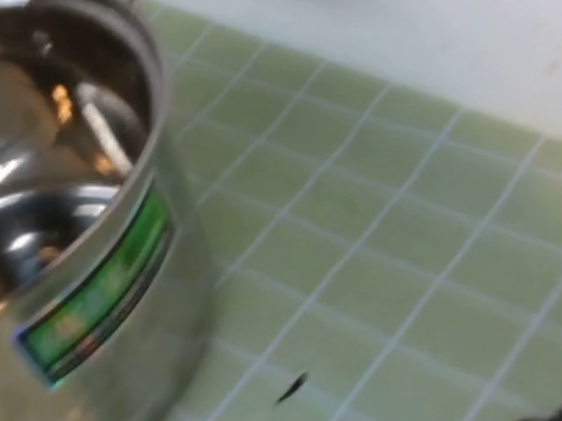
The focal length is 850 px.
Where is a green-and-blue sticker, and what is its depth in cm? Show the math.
Pixel: (67, 333)
Opposite edges: (35, 366), (170, 217)
Size in the image = sqrt((170 - 35)^2 + (366 - 217)^2) = 201 px
Physical size: about 8.0 cm
Distance from the camera = focal length * physical size / size in the image = 850 * 8.0 / 201 = 33.8 cm
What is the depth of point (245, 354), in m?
0.417
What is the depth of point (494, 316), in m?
0.404
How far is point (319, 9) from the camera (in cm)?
51.3
